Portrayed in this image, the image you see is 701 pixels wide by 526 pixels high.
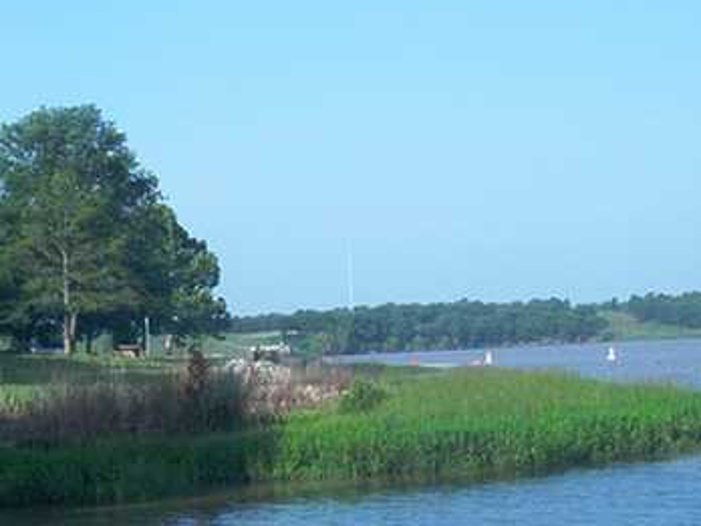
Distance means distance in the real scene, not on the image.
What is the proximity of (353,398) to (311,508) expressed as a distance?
10952 millimetres

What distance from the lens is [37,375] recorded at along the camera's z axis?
49.9m

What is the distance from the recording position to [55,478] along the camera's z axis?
25.9 m

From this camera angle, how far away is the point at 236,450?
28.9 metres

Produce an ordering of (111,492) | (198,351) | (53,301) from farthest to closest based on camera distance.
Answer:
(53,301), (198,351), (111,492)

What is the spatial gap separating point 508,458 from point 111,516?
390 inches

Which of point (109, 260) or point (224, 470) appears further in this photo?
point (109, 260)

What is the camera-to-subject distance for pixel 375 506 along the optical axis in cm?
2510

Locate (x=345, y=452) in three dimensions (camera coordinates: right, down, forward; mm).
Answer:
(-98, 3726, 29589)

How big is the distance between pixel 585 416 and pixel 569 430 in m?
1.25

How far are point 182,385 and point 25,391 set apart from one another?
7.78 meters

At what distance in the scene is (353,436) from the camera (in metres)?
30.2

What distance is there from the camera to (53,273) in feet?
254

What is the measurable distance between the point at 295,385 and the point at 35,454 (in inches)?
407

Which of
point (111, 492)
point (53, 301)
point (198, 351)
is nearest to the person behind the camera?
point (111, 492)

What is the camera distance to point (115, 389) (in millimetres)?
30743

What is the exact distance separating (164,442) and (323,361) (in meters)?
12.1

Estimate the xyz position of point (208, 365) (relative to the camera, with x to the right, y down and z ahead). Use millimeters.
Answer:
(-3244, 2346, 34270)

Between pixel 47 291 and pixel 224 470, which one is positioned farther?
pixel 47 291

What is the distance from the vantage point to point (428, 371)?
157 ft

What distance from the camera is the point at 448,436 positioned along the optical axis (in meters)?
30.9

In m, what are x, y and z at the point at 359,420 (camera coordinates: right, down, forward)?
(0.19, 3.34, 32.04)
